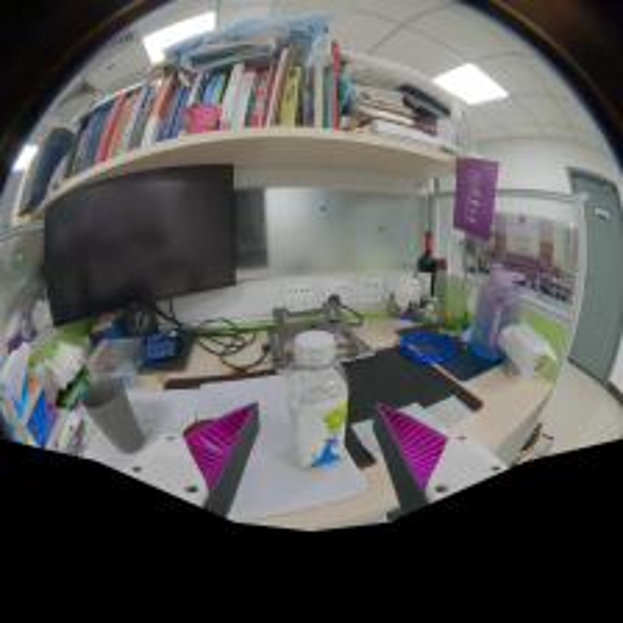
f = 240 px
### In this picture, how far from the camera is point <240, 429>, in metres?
It's 0.110m away.

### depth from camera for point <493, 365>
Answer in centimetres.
Its depth is about 44.5cm.

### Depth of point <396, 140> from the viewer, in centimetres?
40.7cm or so.

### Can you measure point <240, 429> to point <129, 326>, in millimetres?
That's roughly 646mm.

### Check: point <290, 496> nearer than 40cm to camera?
yes

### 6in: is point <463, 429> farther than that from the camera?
yes

